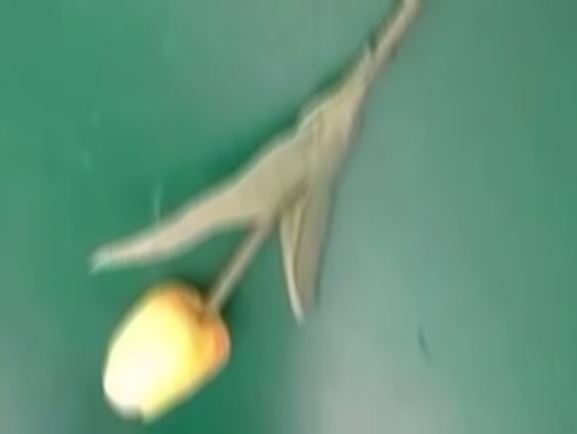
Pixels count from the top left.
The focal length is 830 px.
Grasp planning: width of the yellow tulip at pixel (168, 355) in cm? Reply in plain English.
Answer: Maybe 3.1 centimeters.
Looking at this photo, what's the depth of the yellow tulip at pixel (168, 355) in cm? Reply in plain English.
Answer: I'd estimate 27.0 centimeters.
